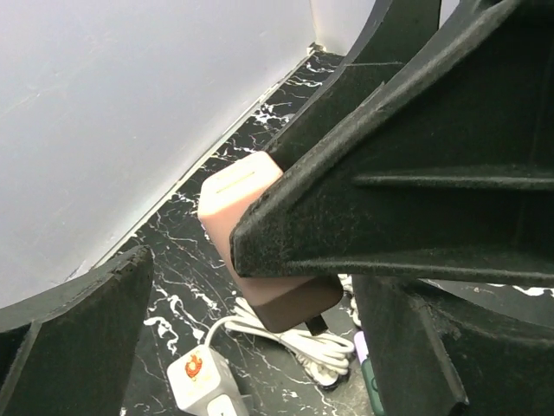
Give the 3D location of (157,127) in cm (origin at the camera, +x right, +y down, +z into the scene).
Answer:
(-22.9, -15.2, 70.1)

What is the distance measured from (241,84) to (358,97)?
741 mm

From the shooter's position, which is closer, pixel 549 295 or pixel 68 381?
pixel 68 381

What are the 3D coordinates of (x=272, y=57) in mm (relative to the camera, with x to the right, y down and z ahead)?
(-12, -348, 869)

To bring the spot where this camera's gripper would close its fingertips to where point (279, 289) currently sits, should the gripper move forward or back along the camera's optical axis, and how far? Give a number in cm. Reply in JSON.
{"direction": "back", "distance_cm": 4.4}

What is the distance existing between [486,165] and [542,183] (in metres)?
0.012

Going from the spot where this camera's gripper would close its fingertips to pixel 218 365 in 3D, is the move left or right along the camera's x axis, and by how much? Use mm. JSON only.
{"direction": "left", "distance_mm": 58}

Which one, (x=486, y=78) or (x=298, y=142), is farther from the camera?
(x=298, y=142)

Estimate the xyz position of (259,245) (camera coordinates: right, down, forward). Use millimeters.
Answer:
(-4, 9, 91)

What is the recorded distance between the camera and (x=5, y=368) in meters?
0.060

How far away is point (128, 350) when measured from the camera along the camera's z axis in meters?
0.121

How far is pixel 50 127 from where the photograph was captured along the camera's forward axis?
555 millimetres

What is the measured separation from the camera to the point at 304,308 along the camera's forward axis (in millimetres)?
109

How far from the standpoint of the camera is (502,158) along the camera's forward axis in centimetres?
9.1

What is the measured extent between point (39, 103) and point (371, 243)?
0.599 m

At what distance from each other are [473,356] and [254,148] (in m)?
0.721

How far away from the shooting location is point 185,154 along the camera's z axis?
777 millimetres

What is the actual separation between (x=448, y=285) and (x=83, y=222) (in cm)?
59.9

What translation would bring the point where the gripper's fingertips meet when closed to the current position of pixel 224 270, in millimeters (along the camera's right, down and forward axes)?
(-75, 83, 455)

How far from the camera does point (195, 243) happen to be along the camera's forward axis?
25.68 inches

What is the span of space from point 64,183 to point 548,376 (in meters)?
0.678

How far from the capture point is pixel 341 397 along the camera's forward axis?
17.89 inches

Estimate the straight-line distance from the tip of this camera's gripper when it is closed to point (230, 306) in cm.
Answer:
43.7

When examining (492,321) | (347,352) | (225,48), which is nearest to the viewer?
(492,321)

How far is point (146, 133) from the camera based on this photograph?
0.688 meters

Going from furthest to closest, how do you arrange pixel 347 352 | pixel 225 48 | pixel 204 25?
pixel 225 48, pixel 204 25, pixel 347 352

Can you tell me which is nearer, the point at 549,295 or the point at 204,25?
the point at 549,295
